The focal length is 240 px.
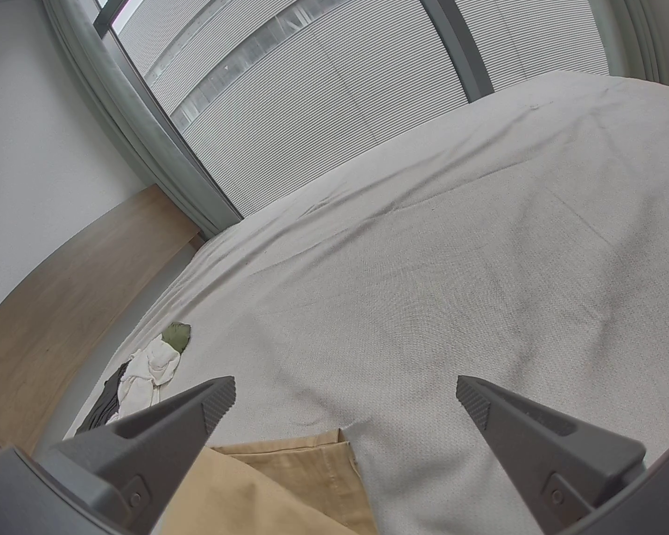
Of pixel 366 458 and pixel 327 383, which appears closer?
pixel 366 458

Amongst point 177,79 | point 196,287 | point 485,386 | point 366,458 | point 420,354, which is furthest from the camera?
point 177,79

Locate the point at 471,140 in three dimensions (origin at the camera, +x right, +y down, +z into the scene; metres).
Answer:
(0.290, -0.271, 0.430)

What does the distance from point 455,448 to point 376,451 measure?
0.053 metres

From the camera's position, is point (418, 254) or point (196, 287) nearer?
point (418, 254)

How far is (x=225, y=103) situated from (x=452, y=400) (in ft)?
4.534

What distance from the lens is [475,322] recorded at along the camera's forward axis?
16.8 centimetres

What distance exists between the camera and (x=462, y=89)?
81.4cm

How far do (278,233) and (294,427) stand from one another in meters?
0.488

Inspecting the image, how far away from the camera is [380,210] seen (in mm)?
398

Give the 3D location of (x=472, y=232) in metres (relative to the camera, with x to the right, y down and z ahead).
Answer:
(0.153, -0.038, 0.242)

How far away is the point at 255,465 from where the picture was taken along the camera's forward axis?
0.161 metres

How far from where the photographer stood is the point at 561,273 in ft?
0.478

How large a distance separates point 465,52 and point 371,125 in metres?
0.502

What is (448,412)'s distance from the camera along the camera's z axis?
0.132 meters

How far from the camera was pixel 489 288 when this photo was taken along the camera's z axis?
0.181 metres

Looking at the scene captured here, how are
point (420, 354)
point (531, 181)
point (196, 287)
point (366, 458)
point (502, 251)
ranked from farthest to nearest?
point (196, 287), point (531, 181), point (502, 251), point (420, 354), point (366, 458)

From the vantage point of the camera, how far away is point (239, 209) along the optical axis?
51.90 inches

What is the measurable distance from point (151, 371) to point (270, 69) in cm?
119.9

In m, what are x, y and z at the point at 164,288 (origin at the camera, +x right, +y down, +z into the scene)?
(-0.880, 0.116, 1.099)

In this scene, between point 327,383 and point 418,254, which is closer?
point 327,383

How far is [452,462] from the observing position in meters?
0.107

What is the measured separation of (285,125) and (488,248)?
1111 mm
